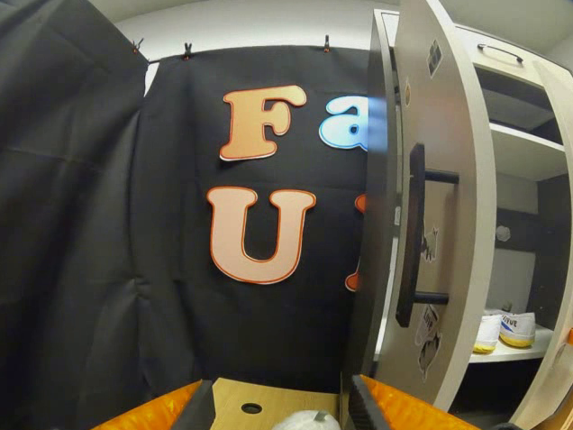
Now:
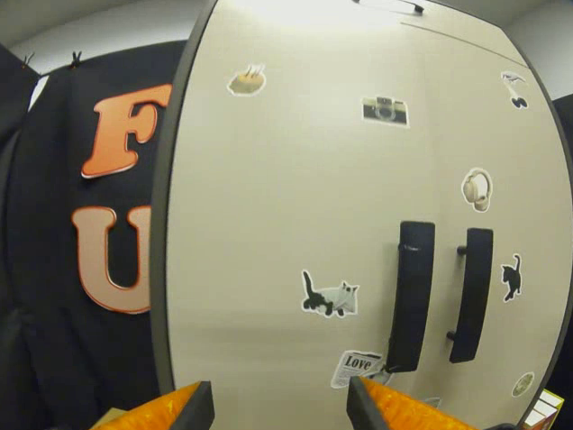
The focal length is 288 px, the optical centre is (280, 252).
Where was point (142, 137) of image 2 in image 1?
[280, 130]
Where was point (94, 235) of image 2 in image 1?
[232, 212]
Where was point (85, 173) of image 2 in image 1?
[223, 156]
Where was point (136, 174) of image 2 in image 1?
[275, 161]
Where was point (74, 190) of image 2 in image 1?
[206, 171]
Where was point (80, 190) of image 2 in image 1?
[215, 171]
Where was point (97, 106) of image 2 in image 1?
[227, 97]
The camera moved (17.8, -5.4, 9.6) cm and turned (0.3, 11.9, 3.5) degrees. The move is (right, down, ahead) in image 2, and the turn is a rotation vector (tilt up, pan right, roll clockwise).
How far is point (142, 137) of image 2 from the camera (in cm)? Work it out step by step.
Same point in image 1: (280, 130)
Lens distortion: too large to triangulate
Depth by eye ≈ 62.2 cm
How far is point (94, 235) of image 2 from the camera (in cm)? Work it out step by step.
Same point in image 1: (232, 212)
Lens distortion: too large to triangulate
Depth by eye ≈ 63.2 cm
